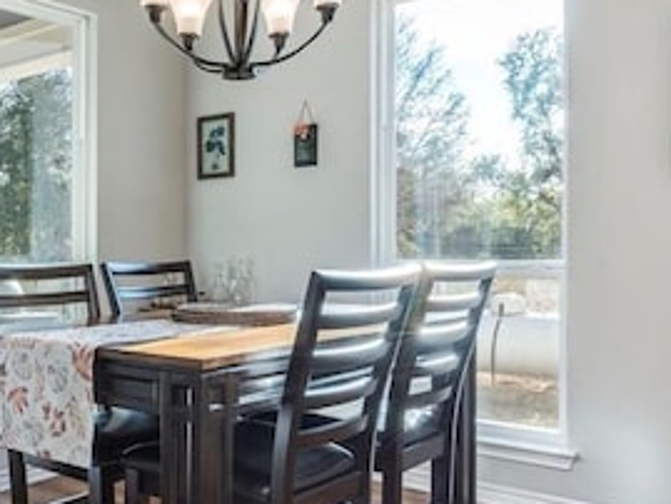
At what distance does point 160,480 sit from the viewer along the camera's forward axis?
1.67 meters

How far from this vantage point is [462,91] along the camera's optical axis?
3.81 metres

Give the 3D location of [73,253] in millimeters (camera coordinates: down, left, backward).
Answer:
(5, 1296, -3987)

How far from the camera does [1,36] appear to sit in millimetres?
3645

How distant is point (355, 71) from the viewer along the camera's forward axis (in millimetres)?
3991

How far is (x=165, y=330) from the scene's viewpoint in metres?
2.15

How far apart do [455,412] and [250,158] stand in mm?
2191

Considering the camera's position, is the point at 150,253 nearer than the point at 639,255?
No

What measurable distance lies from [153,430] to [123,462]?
0.60ft

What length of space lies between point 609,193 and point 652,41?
566 millimetres

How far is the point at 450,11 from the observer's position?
3.85 metres

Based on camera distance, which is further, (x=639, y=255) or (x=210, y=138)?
(x=210, y=138)

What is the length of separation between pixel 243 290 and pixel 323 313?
261 centimetres

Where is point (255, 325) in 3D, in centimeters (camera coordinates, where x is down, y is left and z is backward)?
(20, 22, -228)

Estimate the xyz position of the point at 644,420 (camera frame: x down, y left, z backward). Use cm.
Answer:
(62, -110, -340)

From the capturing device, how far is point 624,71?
3.42 m

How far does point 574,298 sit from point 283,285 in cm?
134

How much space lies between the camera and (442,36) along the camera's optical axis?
386 centimetres

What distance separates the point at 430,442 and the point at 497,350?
143 cm

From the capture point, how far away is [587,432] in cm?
351
